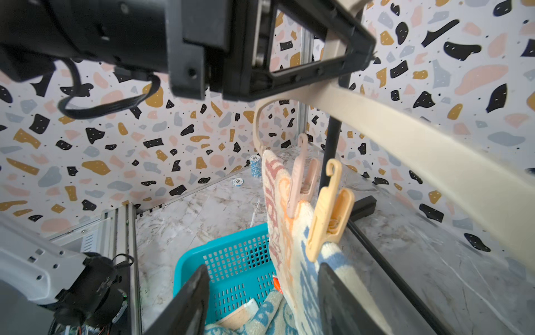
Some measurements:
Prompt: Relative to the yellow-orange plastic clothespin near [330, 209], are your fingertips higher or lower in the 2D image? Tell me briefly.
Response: In the 2D image, the fingertips appear lower than the yellow-orange plastic clothespin near [330, 209].

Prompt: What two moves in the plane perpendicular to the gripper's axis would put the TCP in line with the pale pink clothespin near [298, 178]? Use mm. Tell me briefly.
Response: Move the gripper 29 millimetres right and 7 millimetres up.

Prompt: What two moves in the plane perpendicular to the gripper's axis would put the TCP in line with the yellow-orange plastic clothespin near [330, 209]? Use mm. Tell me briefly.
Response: Move the gripper 42 millimetres right and 11 millimetres up.

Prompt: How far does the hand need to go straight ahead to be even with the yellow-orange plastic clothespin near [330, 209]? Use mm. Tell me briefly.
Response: 34 millimetres along the approach axis.

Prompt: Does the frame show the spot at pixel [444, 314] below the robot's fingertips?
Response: Yes.

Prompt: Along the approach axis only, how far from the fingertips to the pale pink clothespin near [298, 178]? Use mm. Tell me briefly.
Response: It's 78 millimetres.

